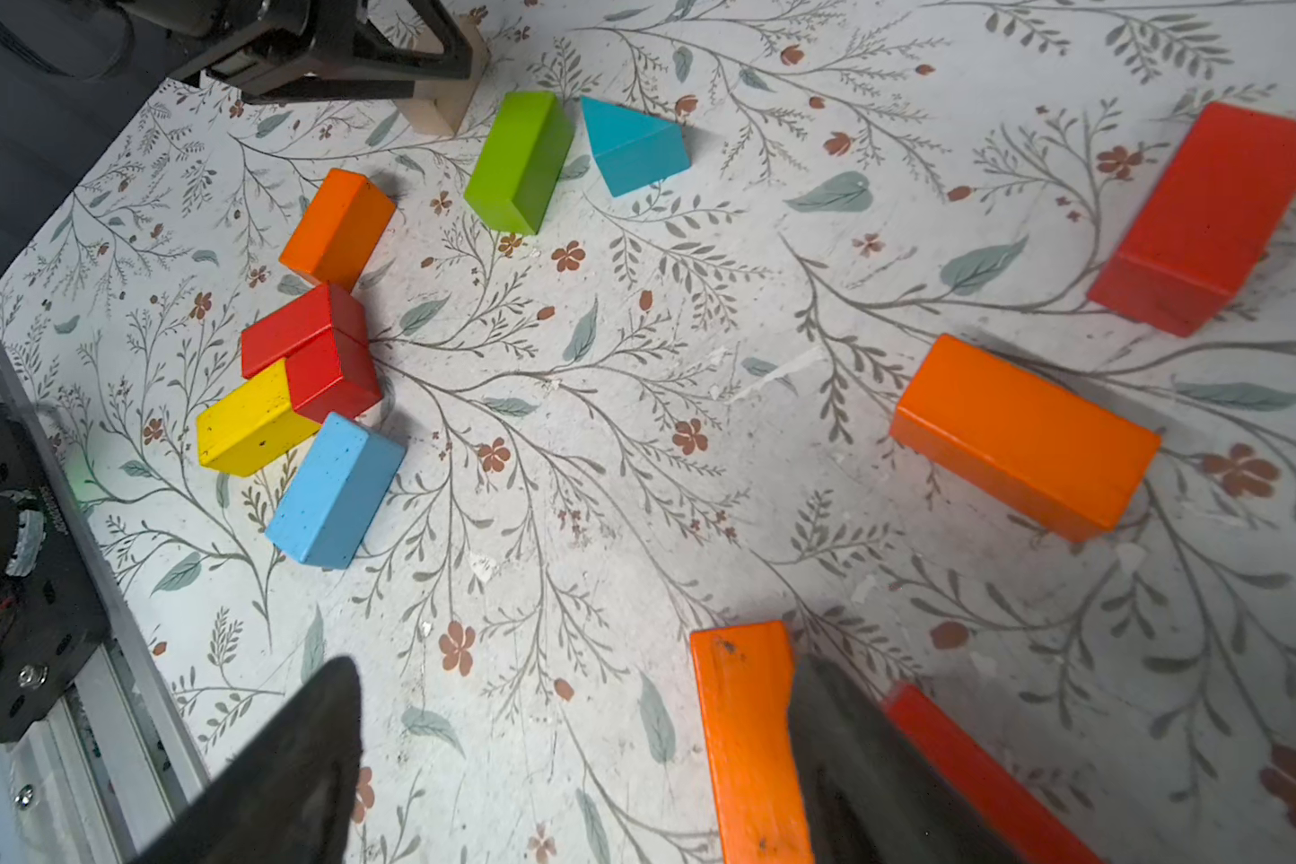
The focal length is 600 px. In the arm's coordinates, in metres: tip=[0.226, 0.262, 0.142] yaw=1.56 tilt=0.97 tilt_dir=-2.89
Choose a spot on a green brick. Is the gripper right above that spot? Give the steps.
Green brick: at (529, 138)
Where the gripper would land: (704, 686)
Offset right in the picture ≈ -0.066 m
Offset up in the picture ≈ 0.219 m
Picture right, in the arm's axes = (cos(yaw), sin(yaw)) = (cos(1.56), sin(1.56)) = (0.011, 1.000)
Picture up, in the arm's axes = (-sin(yaw), cos(yaw)) = (-1.000, 0.011)
Move = offset right * picture right + offset up * picture up = -0.066 * (0.011, 1.000) + 0.219 * (-1.000, 0.011) = (-0.220, -0.064) m
New position = tip + move = (0.226, 0.262) + (-0.220, -0.064) = (0.006, 0.198) m
Distance to move = sqrt((-0.220)^2 + (-0.064)^2) = 0.229 m
Lined up (within 0.02 m)? 0.229 >= 0.02, so no
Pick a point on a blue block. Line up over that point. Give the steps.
Blue block: at (332, 501)
Where the gripper would land: (704, 686)
Offset right in the picture ≈ -0.154 m
Offset up in the picture ≈ 0.062 m
Picture right, in the arm's axes = (cos(yaw), sin(yaw)) = (cos(1.56), sin(1.56)) = (0.011, 1.000)
Picture up, in the arm's axes = (-sin(yaw), cos(yaw)) = (-1.000, 0.011)
Move = offset right * picture right + offset up * picture up = -0.154 * (0.011, 1.000) + 0.062 * (-1.000, 0.011) = (-0.064, -0.153) m
New position = tip + move = (0.226, 0.262) + (-0.064, -0.153) = (0.162, 0.109) m
Distance to move = sqrt((-0.064)^2 + (-0.153)^2) = 0.166 m
Already lined up (within 0.02 m)? 0.166 >= 0.02, so no
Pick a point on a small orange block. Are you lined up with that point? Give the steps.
Small orange block: at (326, 254)
Where the gripper would land: (704, 686)
Offset right in the picture ≈ -0.186 m
Offset up in the picture ≈ 0.187 m
Picture right, in the arm's axes = (cos(yaw), sin(yaw)) = (cos(1.56), sin(1.56)) = (0.011, 1.000)
Picture up, in the arm's axes = (-sin(yaw), cos(yaw)) = (-1.000, 0.011)
Move = offset right * picture right + offset up * picture up = -0.186 * (0.011, 1.000) + 0.187 * (-1.000, 0.011) = (-0.189, -0.184) m
New position = tip + move = (0.226, 0.262) + (-0.189, -0.184) = (0.037, 0.078) m
Distance to move = sqrt((-0.189)^2 + (-0.184)^2) = 0.264 m
Lined up (within 0.02 m)? 0.264 >= 0.02, so no
